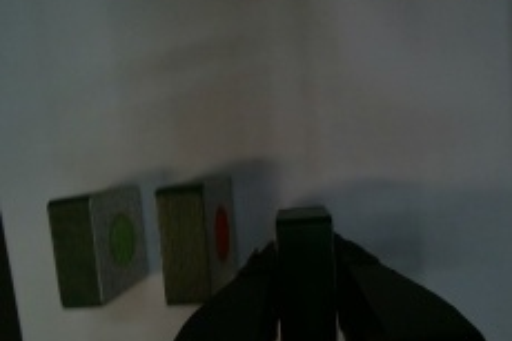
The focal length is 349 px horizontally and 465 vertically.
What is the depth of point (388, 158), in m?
0.160
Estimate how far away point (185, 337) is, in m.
0.080
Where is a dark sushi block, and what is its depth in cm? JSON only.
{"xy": [304, 268], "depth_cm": 10.4}
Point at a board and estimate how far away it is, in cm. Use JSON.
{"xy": [401, 89], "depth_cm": 15.7}
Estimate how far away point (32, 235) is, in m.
0.192
